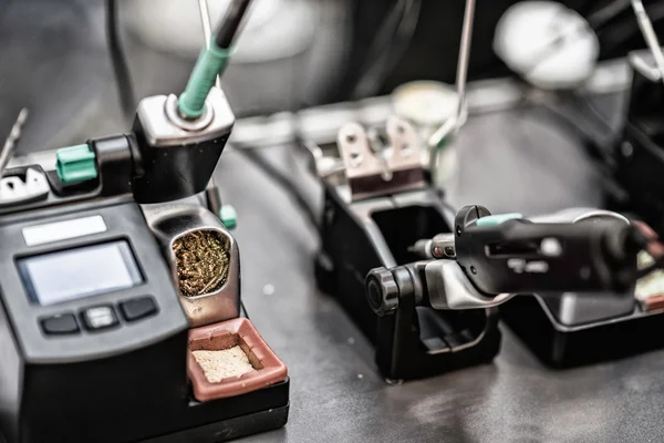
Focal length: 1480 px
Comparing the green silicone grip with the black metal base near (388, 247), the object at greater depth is the black metal base.
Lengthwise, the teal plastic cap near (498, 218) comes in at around 25 millimeters.
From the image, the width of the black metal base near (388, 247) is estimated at 92 millimeters.
